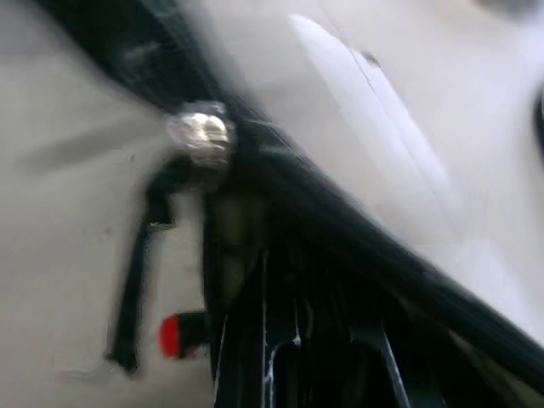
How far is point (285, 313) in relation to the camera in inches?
2.50

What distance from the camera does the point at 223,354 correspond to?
58 millimetres

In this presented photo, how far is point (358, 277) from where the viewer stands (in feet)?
0.23

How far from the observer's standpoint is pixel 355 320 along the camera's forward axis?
0.06 meters

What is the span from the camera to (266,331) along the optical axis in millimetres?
61

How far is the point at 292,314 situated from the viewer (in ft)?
0.21

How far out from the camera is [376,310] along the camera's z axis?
6.5 centimetres

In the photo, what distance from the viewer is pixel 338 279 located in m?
0.07

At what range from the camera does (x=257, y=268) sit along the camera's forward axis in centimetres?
7.1
